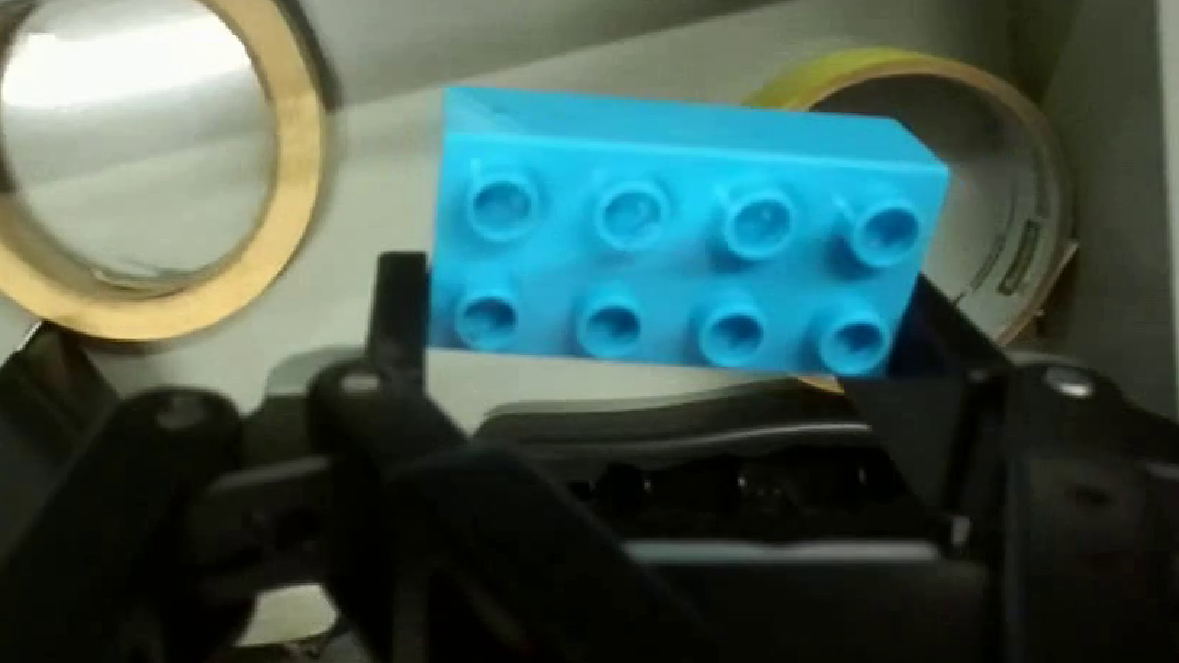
The true width of the light blue brick @ x=683, y=241 is 3.7 cm.
The length of the light blue brick @ x=683, y=241 is about 6.7 cm.
The estimated distance from the yellow tape roll @ x=1031, y=189 to the light blue brick @ x=683, y=241 is 15.5 cm.
